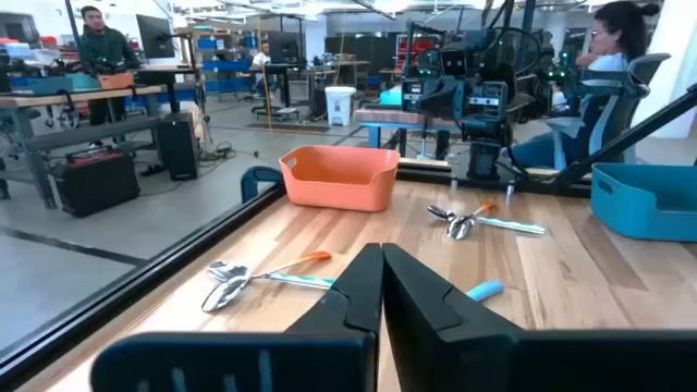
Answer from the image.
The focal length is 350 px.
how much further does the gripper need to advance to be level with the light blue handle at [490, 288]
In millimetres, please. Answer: Around 235mm to go.
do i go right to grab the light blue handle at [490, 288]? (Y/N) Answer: Y
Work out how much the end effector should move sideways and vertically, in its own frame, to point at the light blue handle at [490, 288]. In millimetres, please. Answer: It's 143mm right and 169mm down in the gripper's frame.
